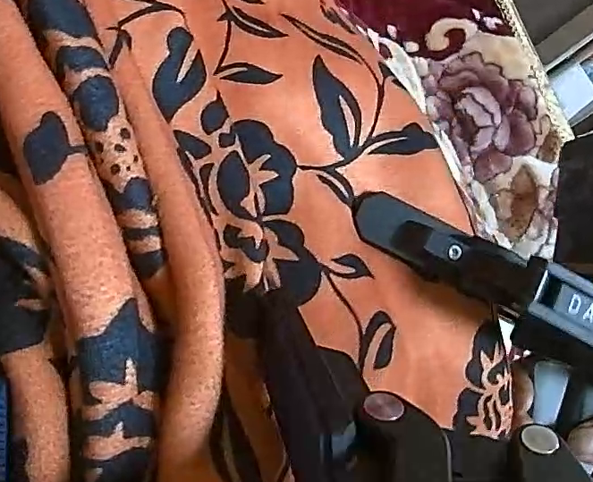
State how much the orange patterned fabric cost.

Can't tell from the photo.

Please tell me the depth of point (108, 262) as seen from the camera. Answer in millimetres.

90

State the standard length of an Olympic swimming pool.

50 metres

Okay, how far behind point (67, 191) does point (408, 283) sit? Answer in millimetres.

75

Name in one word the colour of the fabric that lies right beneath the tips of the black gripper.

Orange

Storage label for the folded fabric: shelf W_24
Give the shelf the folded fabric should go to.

Shelf W_24

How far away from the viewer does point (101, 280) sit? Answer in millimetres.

89

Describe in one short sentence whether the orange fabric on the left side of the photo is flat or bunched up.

It is bunched up in thick folds.

